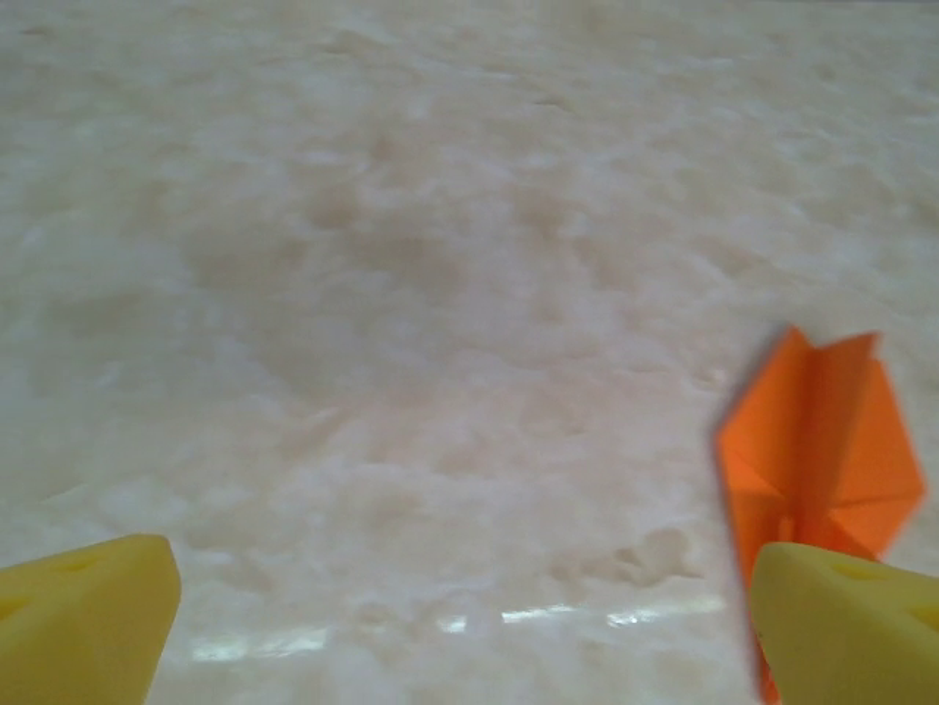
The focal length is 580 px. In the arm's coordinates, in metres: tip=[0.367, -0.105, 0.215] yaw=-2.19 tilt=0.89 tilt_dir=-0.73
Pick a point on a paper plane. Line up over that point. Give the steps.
Paper plane: at (819, 469)
Where the gripper would land: (406, 600)
Gap right in the picture ≈ 0.215 m
Gap up in the picture ≈ 0.066 m
Picture right, in the arm's axes = (cos(yaw), sin(yaw)) = (cos(-2.19), sin(-2.19)) = (-0.580, -0.814)
Picture up, in the arm's axes = (-sin(yaw), cos(yaw)) = (0.814, -0.580)
Move = gap right × picture right + gap up × picture up = 0.215 × (-0.580, -0.814) + 0.066 × (0.814, -0.580) = (-0.071, -0.213) m
New position = tip + move = (0.367, -0.105) + (-0.071, -0.213) = (0.296, -0.318) m
Distance to move = √((-0.071)² + (-0.213)²) = 0.225 m
Lined up before moving (within 0.02 m)? 0.225 ≥ 0.02, so no
